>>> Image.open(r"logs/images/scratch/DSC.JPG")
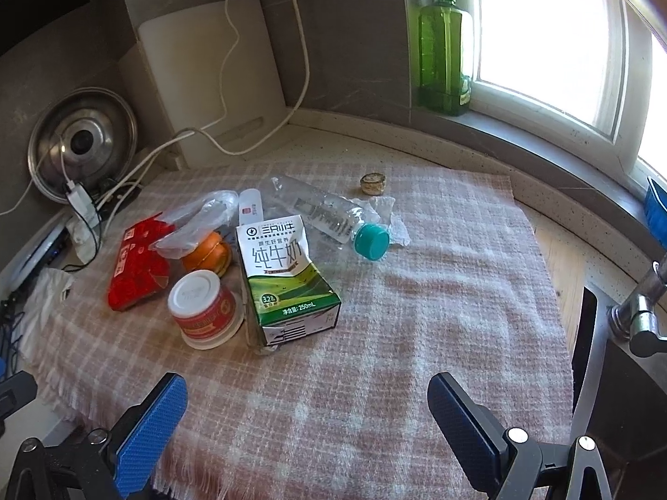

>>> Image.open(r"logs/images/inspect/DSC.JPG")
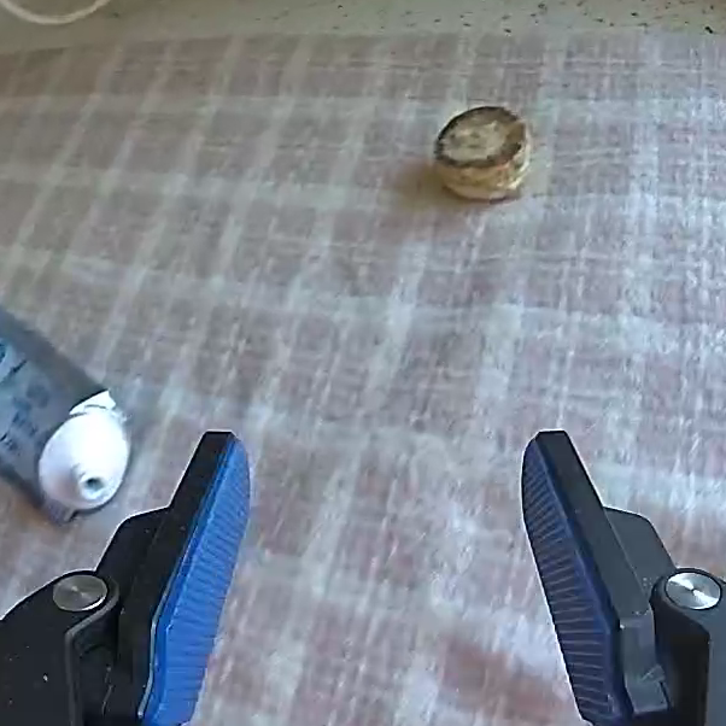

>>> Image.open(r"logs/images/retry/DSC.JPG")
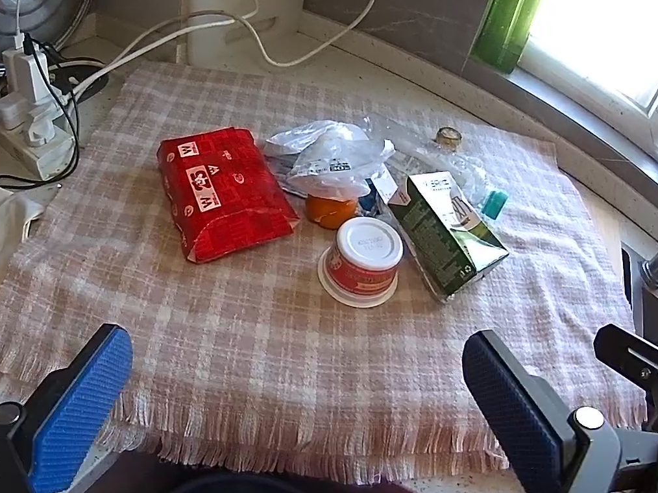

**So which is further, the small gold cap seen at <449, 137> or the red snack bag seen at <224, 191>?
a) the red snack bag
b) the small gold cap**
b)

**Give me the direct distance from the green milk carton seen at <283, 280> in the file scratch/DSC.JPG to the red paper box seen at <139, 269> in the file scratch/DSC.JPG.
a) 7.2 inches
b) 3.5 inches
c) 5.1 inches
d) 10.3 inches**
a)

